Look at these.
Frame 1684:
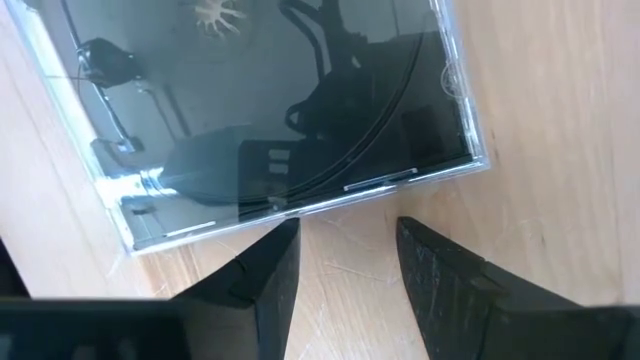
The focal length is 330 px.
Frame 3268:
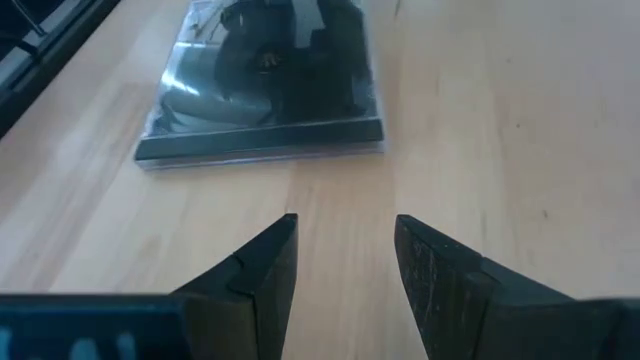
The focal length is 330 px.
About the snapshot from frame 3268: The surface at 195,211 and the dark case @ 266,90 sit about 2.8 inches from each other.
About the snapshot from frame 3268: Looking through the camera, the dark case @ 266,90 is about 6.6 inches away.
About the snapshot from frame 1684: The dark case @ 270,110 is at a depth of 4.1 inches.
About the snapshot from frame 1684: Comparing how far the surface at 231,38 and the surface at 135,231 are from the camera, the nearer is the surface at 231,38.
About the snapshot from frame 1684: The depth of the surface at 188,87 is 4.1 inches.
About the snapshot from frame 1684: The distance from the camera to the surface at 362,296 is 4.6 inches.
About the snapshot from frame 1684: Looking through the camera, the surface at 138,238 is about 4.7 inches away.
